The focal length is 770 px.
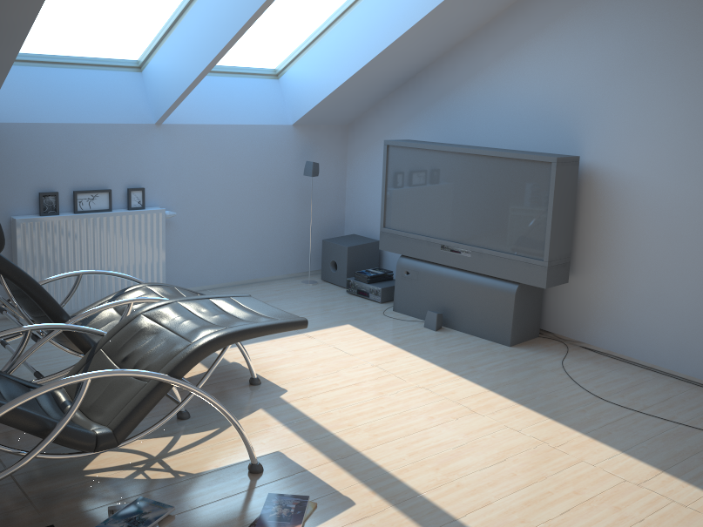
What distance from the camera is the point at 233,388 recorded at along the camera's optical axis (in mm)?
4838

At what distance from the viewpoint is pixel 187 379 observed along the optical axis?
496 cm

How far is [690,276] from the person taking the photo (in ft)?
16.8

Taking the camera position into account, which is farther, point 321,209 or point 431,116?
point 321,209

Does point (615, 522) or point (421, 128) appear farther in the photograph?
point (421, 128)

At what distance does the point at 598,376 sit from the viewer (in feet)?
17.2

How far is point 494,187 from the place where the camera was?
5.79m

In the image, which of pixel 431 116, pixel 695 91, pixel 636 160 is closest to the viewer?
pixel 695 91

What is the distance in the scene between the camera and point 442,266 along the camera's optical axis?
6258 millimetres

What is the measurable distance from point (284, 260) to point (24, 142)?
2649mm

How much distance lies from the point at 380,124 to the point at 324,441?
3979mm

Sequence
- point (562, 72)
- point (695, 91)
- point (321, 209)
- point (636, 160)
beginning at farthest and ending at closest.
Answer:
point (321, 209) → point (562, 72) → point (636, 160) → point (695, 91)

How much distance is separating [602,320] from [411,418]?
2.00 meters

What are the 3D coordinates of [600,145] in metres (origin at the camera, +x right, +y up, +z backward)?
(1.81, 0.85, -5.54)

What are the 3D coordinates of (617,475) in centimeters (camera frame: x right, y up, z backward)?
(133, -106, -388)

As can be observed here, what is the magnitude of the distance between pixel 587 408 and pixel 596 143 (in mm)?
1991

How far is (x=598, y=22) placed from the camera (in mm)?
5437

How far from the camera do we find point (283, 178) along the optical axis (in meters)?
7.40

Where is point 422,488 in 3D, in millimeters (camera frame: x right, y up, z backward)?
(340, -1065, -3700)

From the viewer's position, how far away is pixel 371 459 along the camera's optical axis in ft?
13.0

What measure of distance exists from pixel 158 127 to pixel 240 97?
94cm

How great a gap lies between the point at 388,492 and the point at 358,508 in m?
0.20

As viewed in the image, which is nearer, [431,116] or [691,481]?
[691,481]
